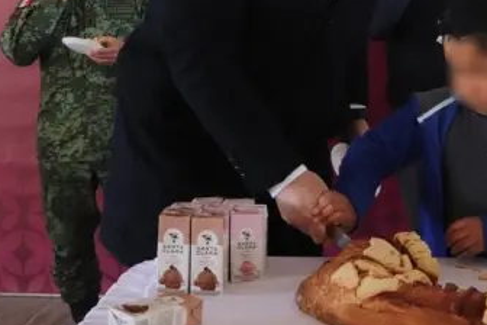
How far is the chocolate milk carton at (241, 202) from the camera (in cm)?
154.4
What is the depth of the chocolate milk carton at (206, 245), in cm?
138.5
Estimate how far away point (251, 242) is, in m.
1.469
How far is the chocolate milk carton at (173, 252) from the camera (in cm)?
139.2
